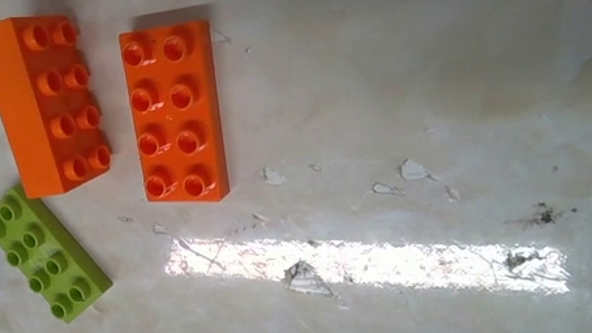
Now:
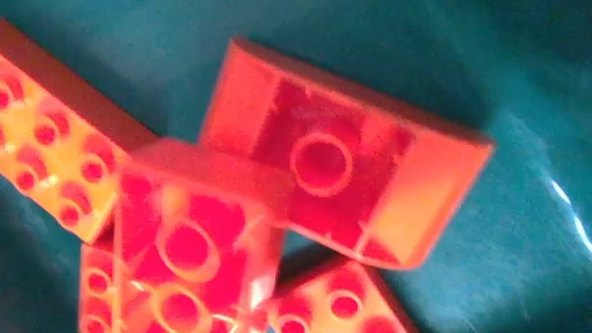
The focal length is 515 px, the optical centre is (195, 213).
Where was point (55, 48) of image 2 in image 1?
out of view
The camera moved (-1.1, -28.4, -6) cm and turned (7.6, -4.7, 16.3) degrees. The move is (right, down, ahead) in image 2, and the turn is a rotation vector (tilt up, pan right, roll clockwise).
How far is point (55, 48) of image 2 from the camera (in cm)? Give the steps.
In image 1: out of view, so can't triangulate
Depth by eye ≈ 14.8 cm
